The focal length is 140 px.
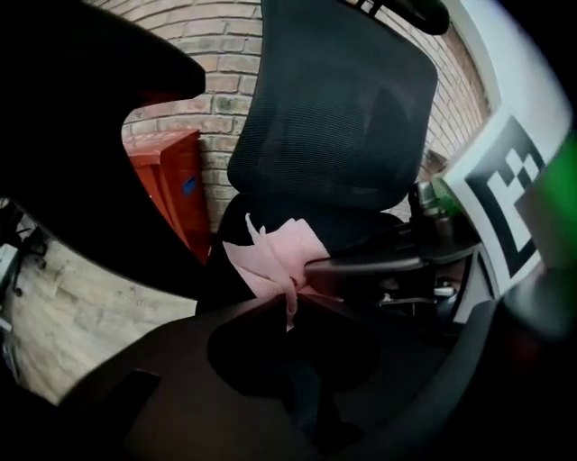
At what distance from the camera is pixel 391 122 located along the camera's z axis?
0.684ft

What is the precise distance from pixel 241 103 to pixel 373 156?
1.211 ft

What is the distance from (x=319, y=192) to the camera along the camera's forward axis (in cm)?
30.9

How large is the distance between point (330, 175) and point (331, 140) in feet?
0.238

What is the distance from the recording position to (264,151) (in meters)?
0.224

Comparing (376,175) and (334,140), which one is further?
(376,175)

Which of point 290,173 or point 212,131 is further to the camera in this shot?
point 212,131

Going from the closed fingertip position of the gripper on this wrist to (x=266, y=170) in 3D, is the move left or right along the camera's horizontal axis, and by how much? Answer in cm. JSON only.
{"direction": "left", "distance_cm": 5.0}

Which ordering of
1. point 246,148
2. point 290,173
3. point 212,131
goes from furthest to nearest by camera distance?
1. point 212,131
2. point 290,173
3. point 246,148

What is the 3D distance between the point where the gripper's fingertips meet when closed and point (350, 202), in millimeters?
308

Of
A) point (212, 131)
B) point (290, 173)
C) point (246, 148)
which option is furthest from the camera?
point (212, 131)

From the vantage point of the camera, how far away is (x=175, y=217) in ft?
0.928

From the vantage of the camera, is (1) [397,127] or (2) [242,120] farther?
(2) [242,120]

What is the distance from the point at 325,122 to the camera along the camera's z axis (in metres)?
0.204

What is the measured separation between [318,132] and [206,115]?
32.8 cm

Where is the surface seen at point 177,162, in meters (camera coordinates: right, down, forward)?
(-0.252, -0.146, 0.244)

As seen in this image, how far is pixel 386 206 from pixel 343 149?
251 millimetres

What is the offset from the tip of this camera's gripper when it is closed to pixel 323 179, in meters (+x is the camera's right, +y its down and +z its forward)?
(0.069, -0.157, 0.176)

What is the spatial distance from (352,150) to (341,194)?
10.7 centimetres

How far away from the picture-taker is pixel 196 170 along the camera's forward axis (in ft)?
1.169

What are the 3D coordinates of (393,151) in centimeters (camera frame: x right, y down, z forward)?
(24.1, -17.1, 24.2)

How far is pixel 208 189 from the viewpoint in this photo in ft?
1.459

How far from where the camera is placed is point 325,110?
0.627 ft

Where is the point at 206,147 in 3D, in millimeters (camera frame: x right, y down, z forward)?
(-249, -245, 349)

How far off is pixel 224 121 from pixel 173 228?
329mm

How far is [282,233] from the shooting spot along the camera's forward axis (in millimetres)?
143
